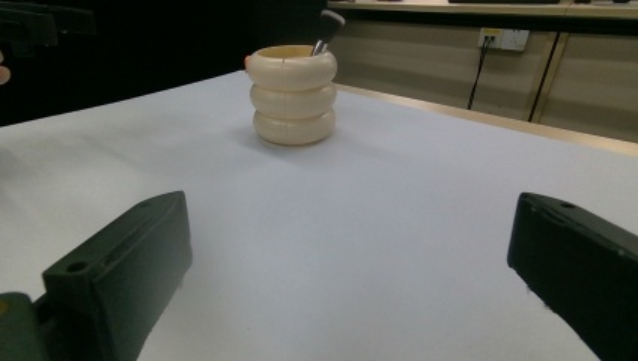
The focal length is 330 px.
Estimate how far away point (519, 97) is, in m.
1.338
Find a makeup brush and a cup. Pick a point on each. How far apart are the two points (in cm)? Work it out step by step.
Makeup brush: pixel (331, 20), depth ≈ 35.4 cm
Cup: pixel (294, 91), depth ≈ 35.0 cm
Gap in the image plane ≈ 8.8 cm
Depth gap = 35.4 − 35.0 = 0.4 cm
Distance = √(gap in the image plane² + depth gap²) = √(8.8² + 0.4²) = 8.8 cm
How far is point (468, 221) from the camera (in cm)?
26.1
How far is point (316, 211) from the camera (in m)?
0.279
